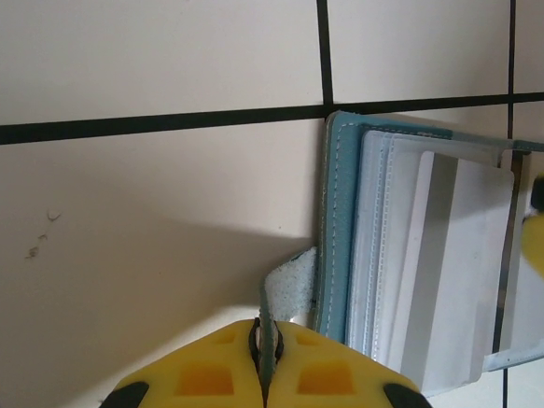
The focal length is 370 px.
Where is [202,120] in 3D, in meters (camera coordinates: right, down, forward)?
(-0.018, -0.022, 0.096)

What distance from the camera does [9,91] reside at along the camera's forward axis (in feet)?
0.245

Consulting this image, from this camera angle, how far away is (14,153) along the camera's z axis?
0.076m

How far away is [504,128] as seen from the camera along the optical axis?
163 millimetres

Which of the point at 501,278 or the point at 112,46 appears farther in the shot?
the point at 501,278

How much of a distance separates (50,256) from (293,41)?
0.085 m

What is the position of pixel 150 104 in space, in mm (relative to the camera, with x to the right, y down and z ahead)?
(-30, -24, 89)

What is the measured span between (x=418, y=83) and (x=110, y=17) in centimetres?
10.3

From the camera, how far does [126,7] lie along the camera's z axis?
84mm

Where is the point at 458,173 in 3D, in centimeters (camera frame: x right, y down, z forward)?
(6.7, -1.1, 13.4)

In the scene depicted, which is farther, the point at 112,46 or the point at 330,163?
the point at 330,163

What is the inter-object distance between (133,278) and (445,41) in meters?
0.135

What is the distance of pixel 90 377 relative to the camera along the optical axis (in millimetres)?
89

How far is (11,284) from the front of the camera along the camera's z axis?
78mm

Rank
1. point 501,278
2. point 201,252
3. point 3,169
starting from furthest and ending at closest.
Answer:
point 501,278
point 201,252
point 3,169

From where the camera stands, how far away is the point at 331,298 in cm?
11.6

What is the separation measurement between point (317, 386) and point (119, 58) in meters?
0.083

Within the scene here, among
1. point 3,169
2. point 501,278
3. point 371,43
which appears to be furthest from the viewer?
point 501,278

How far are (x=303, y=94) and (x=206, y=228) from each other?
0.160 feet

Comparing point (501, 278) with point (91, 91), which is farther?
point (501, 278)

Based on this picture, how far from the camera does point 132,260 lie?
91mm

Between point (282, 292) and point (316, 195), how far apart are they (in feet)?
0.104

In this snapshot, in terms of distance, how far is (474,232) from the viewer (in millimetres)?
142
